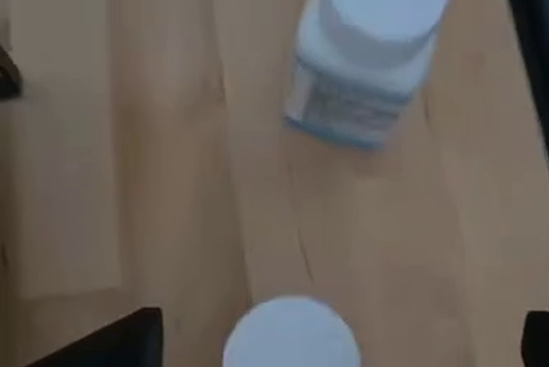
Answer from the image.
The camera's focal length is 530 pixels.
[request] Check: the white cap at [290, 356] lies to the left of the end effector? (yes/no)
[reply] Yes
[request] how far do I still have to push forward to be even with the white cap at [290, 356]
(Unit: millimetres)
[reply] 29 millimetres
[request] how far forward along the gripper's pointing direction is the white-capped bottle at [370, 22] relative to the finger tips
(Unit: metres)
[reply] 0.08 metres
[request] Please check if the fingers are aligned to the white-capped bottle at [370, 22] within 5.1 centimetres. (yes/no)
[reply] No
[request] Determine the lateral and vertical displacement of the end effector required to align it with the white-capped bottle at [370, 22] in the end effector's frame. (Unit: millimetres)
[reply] Right by 9 millimetres / up by 65 millimetres
